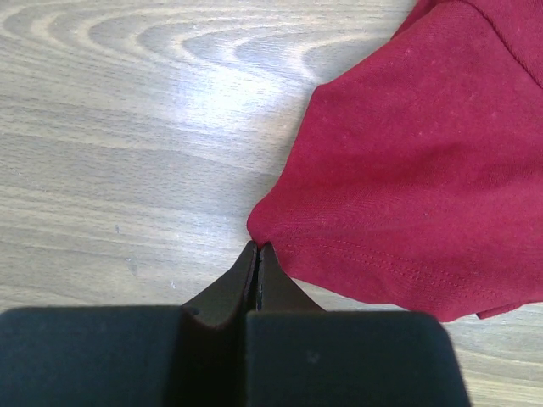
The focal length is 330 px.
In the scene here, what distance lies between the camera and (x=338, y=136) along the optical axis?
173 mm

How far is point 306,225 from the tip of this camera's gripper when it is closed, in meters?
0.03

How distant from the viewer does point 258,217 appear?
0.544ft

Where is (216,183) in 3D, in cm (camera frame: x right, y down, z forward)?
(-3.2, -1.4, 18.9)

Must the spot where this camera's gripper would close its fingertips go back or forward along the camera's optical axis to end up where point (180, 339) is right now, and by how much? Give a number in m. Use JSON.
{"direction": "back", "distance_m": 0.112}

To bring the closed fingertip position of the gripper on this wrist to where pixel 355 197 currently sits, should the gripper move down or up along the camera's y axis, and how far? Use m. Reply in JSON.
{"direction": "up", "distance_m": 0.024}

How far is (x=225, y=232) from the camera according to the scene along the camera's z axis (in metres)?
0.20

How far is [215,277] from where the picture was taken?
0.20 metres

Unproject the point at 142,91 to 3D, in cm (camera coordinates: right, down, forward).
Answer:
(-7.1, -6.3, 17.8)

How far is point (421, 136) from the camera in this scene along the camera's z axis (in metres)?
0.17

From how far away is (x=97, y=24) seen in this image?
171 millimetres

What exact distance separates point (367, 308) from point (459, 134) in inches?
4.36

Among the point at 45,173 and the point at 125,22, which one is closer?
the point at 125,22

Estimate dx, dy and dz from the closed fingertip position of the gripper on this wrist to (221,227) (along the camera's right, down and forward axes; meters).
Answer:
(-0.024, -0.007, 0.046)

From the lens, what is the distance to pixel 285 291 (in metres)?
0.09

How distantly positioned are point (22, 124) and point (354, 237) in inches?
7.70

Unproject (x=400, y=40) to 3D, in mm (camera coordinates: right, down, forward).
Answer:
(60, -80, 157)

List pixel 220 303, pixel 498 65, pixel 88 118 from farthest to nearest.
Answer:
pixel 88 118, pixel 498 65, pixel 220 303

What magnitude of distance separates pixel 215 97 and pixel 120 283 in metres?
0.13

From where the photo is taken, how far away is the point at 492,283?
18.1cm

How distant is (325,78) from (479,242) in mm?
123

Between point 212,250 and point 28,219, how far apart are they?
0.11 m

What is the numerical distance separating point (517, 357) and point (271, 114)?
21.6cm

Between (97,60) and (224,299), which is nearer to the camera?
(224,299)

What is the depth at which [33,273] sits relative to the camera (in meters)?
0.21

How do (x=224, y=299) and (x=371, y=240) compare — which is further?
(x=371, y=240)

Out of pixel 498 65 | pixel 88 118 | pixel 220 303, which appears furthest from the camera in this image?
pixel 88 118
